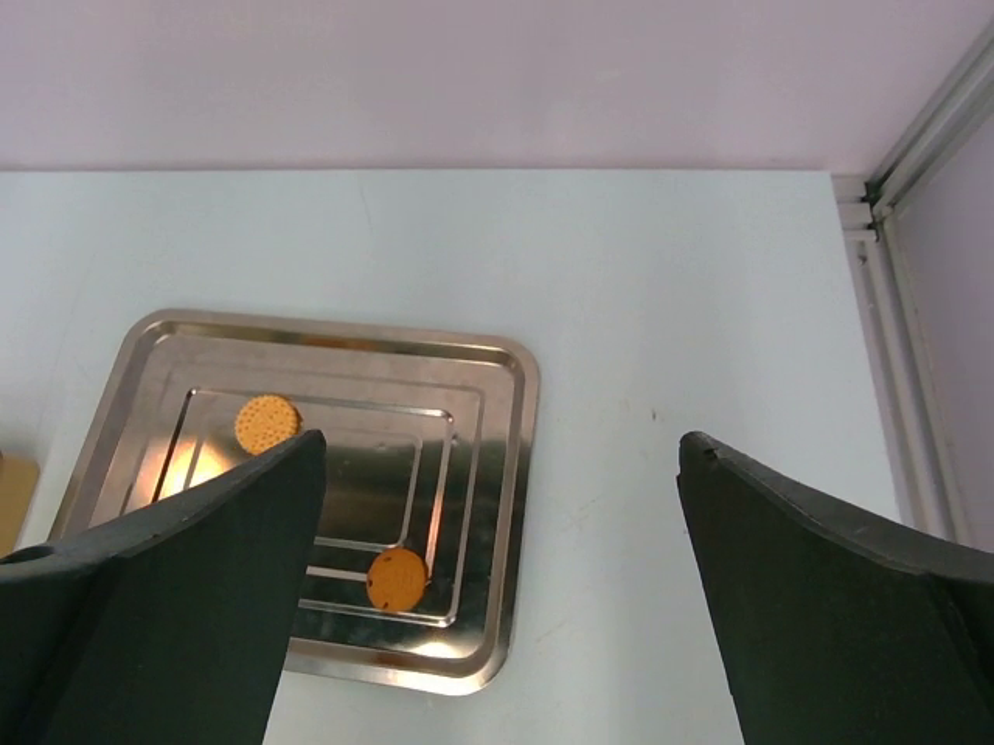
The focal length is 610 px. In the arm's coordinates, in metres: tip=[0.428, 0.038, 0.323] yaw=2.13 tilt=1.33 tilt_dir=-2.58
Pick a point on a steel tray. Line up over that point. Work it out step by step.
Steel tray: at (423, 412)
Spot straight below the gripper: (526, 585)
Gap right in the picture ≈ -0.078 m
Gap up in the picture ≈ 0.130 m
Picture right, in the arm's axes = (cos(yaw), sin(yaw)) = (cos(2.13), sin(2.13)) = (-0.531, 0.848)
Picture up, in the arm's axes = (-sin(yaw), cos(yaw)) = (-0.848, -0.531)
Move = gap right × picture right + gap up × picture up = -0.078 × (-0.531, 0.848) + 0.130 × (-0.848, -0.531) = (-0.069, -0.135) m
Target = tip + move = (0.428, 0.038) + (-0.069, -0.135) = (0.359, -0.097) m
Distance to move = √((-0.069)² + (-0.135)²) = 0.152 m
Lined up before the move (within 0.02 m)? 0.152 ≥ 0.02, so no
